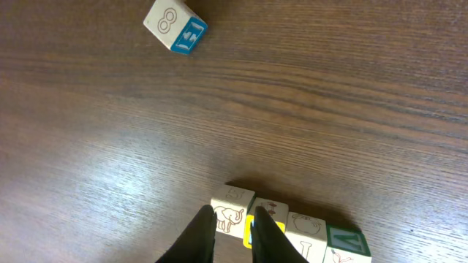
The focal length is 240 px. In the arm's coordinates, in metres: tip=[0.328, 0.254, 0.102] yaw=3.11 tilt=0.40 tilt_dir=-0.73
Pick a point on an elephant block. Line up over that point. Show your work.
Elephant block: at (232, 203)
Spot straight below the gripper: (272, 150)
Offset right in the image: about -0.026 m
Offset up in the image: about -0.039 m
Image right, in the arm's axes = (cos(yaw), sin(yaw)) = (cos(3.11), sin(3.11)) = (-1.000, 0.032)
Image up, in the arm's axes = (-sin(yaw), cos(yaw)) = (-0.032, -1.000)
Move = offset right * image right + offset up * image up = -0.026 * (-1.000, 0.032) + (-0.039) * (-0.032, -1.000) = (0.027, 0.038) m
Target = tip + move = (0.328, 0.254) + (0.027, 0.038) = (0.355, 0.292) m
Distance to move = sqrt(0.027^2 + 0.038^2) = 0.047 m
Lined up to begin with (within 0.02 m)? 0.047 >= 0.02, so no
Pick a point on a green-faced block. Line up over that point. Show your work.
Green-faced block: at (347, 245)
Spot straight below the gripper: (272, 150)
Offset right in the image: about 0.060 m
Offset up in the image: about -0.060 m
Image right, in the arm's axes = (cos(yaw), sin(yaw)) = (cos(3.11), sin(3.11)) = (-1.000, 0.032)
Image up, in the arm's axes = (-sin(yaw), cos(yaw)) = (-0.032, -1.000)
Move = offset right * image right + offset up * image up = 0.060 * (-1.000, 0.032) + (-0.060) * (-0.032, -1.000) = (-0.058, 0.062) m
Target = tip + move = (0.328, 0.254) + (-0.058, 0.062) = (0.270, 0.316) m
Distance to move = sqrt((-0.058)^2 + 0.062^2) = 0.085 m
Lined up to begin with (within 0.02 m)? 0.085 >= 0.02, so no
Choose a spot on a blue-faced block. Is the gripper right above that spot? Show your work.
Blue-faced block: at (175, 25)
Spot straight below the gripper: (272, 150)
Offset right in the image: about -0.069 m
Offset up in the image: about 0.096 m
Image right, in the arm's axes = (cos(yaw), sin(yaw)) = (cos(3.11), sin(3.11)) = (-1.000, 0.032)
Image up, in the arm's axes = (-sin(yaw), cos(yaw)) = (-0.032, -1.000)
Move = offset right * image right + offset up * image up = -0.069 * (-1.000, 0.032) + 0.096 * (-0.032, -1.000) = (0.066, -0.098) m
Target = tip + move = (0.328, 0.254) + (0.066, -0.098) = (0.394, 0.156) m
Distance to move = sqrt(0.066^2 + (-0.098)^2) = 0.118 m
Lined up (within 0.02 m)? 0.118 >= 0.02, so no
